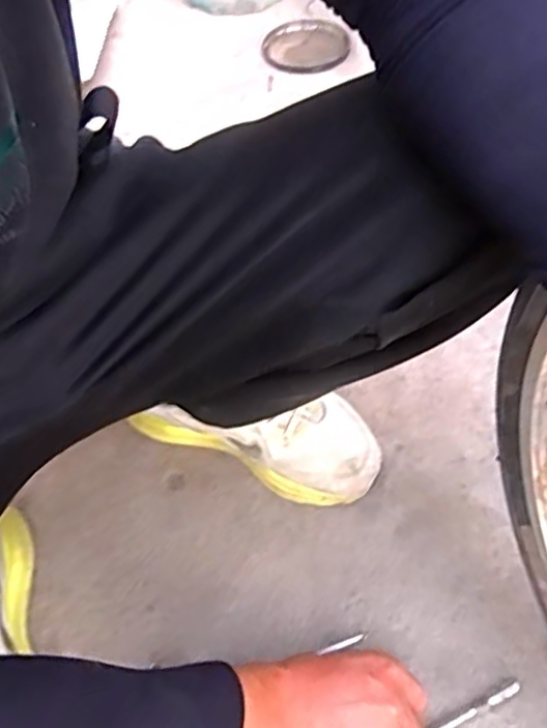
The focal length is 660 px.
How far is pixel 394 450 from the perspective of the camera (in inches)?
25.69

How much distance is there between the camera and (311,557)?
0.61m

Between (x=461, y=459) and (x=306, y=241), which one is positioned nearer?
(x=306, y=241)

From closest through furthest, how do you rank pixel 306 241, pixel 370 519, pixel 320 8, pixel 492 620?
pixel 306 241, pixel 492 620, pixel 370 519, pixel 320 8

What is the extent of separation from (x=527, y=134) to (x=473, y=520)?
0.45m

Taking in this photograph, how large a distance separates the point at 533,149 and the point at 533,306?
179mm

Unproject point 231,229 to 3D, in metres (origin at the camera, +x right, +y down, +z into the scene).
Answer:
(-0.025, -0.085, 0.408)

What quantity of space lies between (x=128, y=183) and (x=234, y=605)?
36.6 cm

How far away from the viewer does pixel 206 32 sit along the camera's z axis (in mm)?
1186

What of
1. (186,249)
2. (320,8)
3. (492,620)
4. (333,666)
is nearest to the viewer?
(186,249)

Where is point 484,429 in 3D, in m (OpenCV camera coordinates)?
(0.216, 0.065, 0.657)

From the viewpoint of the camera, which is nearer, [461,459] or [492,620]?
[492,620]

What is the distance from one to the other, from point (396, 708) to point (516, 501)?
16.5 cm

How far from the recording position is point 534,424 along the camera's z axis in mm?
443

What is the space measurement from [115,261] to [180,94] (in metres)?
0.91

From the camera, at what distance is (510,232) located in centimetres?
24.5

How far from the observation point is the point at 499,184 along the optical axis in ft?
0.80

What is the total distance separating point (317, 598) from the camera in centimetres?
58.7

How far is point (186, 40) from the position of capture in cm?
120.9

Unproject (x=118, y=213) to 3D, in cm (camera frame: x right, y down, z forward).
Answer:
(-10.3, -10.3, 45.0)

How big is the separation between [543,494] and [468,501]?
15.1 centimetres

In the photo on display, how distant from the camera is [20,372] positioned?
0.41 metres

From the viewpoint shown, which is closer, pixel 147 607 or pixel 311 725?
pixel 311 725
